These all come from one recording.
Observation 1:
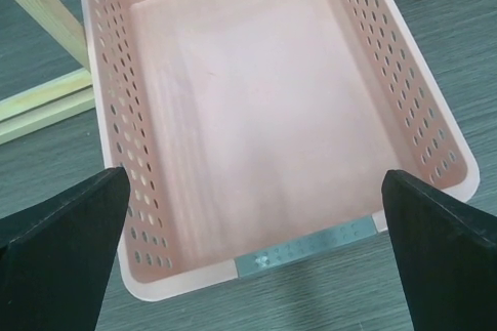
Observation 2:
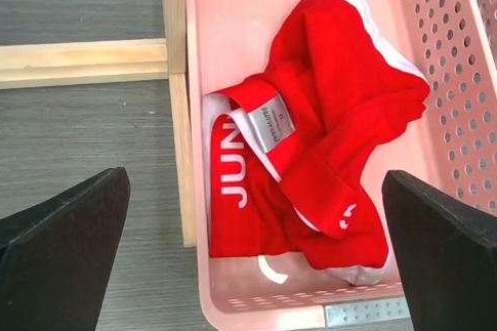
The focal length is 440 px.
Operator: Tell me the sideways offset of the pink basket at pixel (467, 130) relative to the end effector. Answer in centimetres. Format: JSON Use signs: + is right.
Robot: {"right_cm": 15.7}
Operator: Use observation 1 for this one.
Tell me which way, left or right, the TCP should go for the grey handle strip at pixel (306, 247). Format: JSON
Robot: {"answer": "right"}
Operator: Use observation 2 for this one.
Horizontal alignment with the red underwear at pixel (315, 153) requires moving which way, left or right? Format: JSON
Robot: {"answer": "right"}
